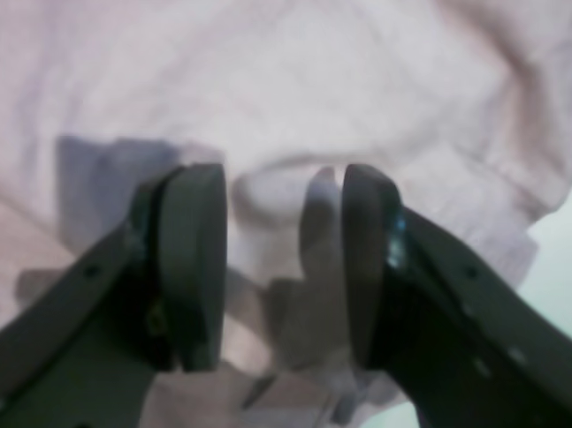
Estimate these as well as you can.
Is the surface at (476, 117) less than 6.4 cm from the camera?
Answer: No.
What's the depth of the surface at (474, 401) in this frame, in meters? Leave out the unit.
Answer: 0.066
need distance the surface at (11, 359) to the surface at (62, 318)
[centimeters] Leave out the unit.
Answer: 0.9
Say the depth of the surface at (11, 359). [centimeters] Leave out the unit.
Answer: 6.3
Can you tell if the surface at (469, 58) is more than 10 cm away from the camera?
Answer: Yes.
